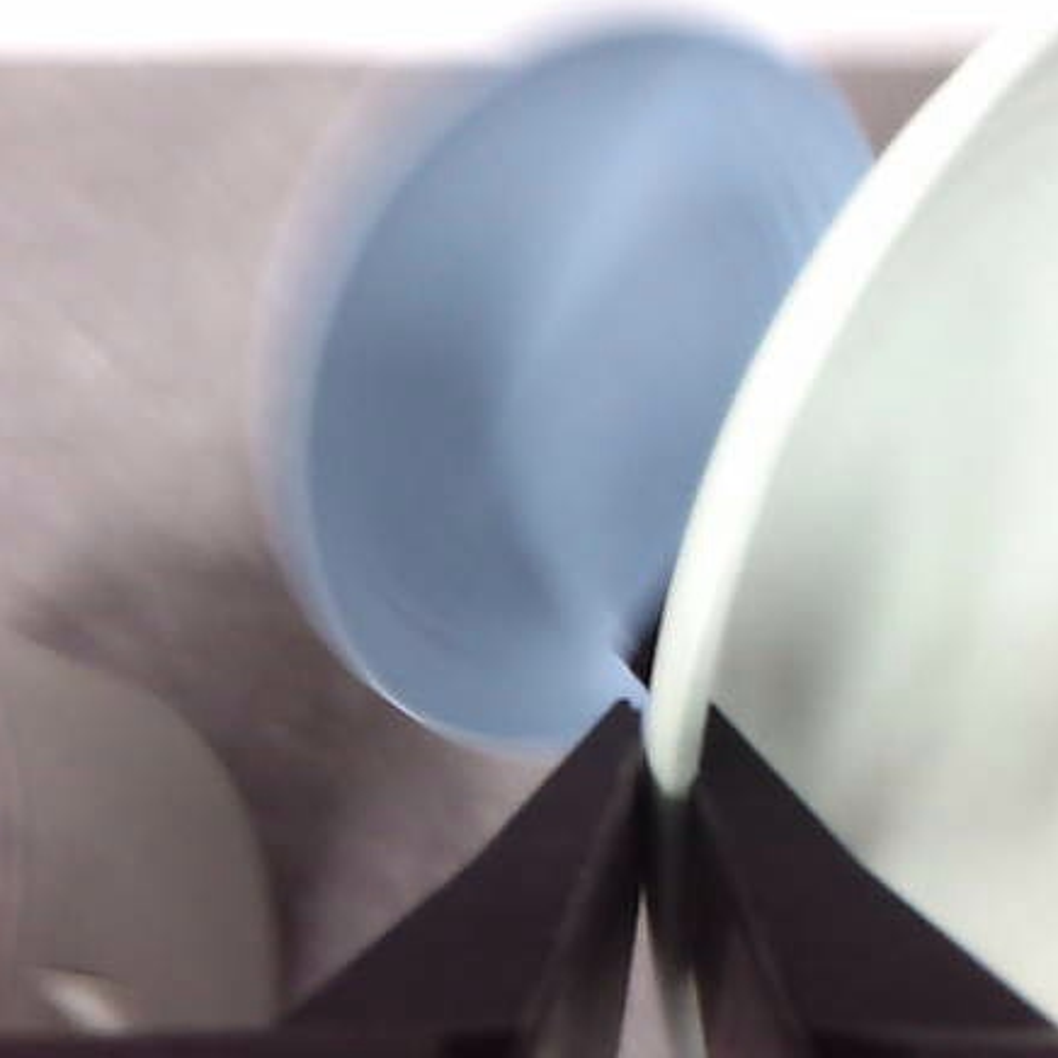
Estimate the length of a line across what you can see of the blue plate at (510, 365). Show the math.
Actual span ≈ 17.7 cm
Edge pixels: (380, 687), (664, 28)
Span in the image = √((664 - 380)² + (687 - 28)²) = 718 px
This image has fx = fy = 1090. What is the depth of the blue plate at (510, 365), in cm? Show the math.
Distance from the camera = focal length × actual span / span in the image = 1090 × 17.7 / 718 = 26.9 cm
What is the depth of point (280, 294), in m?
0.517
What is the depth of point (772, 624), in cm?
12.6
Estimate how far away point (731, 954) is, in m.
0.086
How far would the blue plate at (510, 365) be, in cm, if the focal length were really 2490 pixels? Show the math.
Distance from the camera = focal length × actual span / span in the image = 2490 × 17.7 / 718 = 61.4 cm
